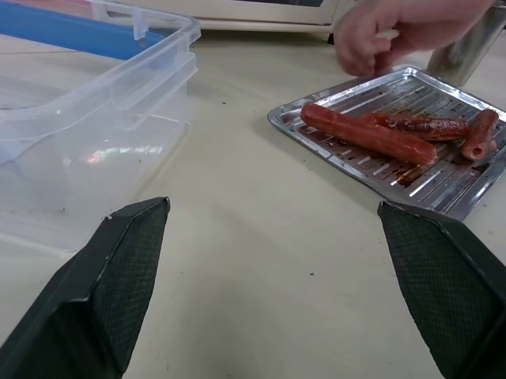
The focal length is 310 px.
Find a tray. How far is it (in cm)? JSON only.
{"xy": [448, 187], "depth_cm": 20.4}
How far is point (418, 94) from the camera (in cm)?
31.9
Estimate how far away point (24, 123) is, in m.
0.091
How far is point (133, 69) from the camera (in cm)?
12.2
